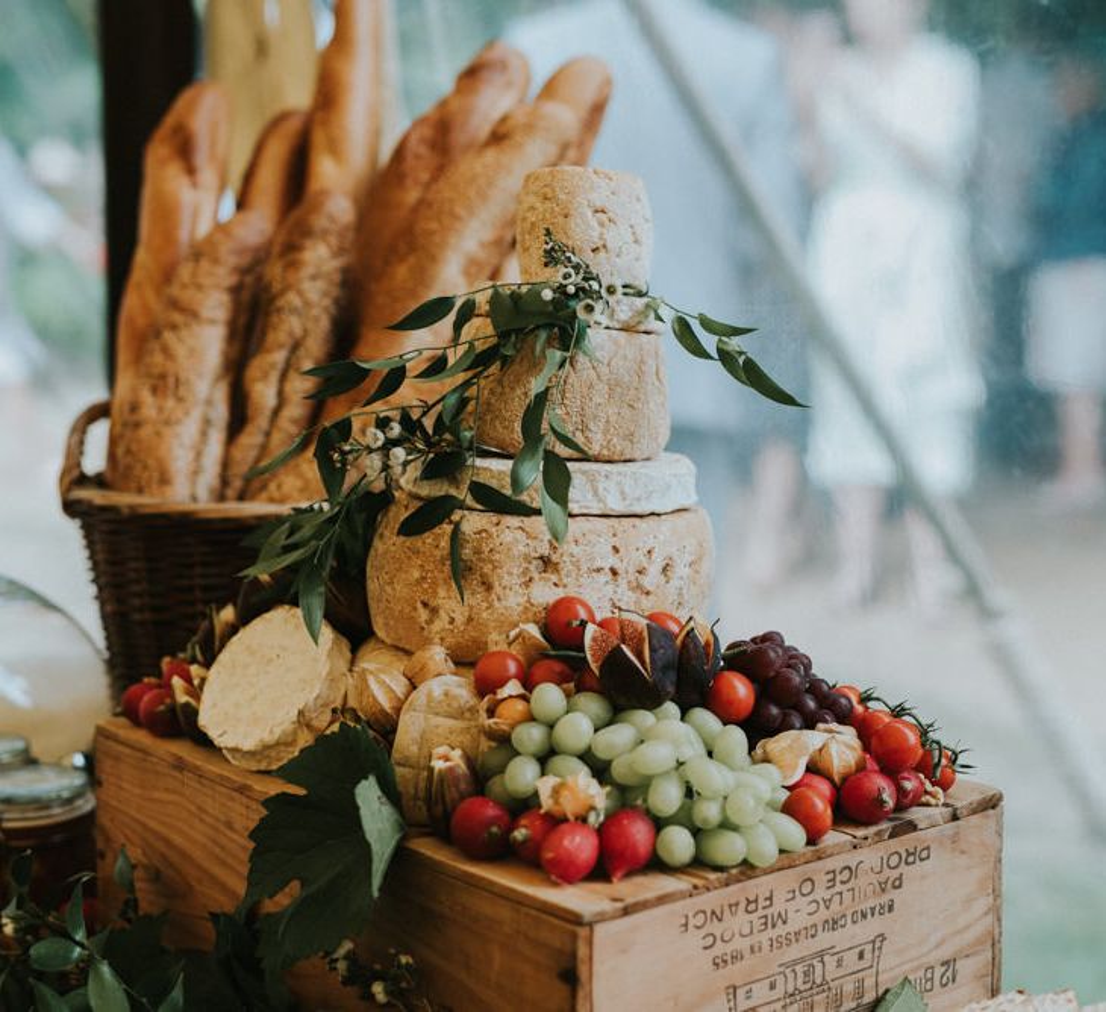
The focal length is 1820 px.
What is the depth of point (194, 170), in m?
1.381
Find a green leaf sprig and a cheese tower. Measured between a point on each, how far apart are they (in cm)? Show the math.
Green leaf sprig: at (455, 420), depth ≈ 91.3 cm
Cheese tower: at (608, 485), depth ≈ 90.7 cm
Difference in the image plane ≈ 8.3 cm
Depth difference = 91.3 - 90.7 = 0.6 cm
Total distance = √(difference in the image plane² + depth difference²) = √(8.3² + 0.6²) = 8.3 cm
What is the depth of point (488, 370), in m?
0.922
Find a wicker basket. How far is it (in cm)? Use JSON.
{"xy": [152, 559], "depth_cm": 116.0}
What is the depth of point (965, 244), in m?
1.361
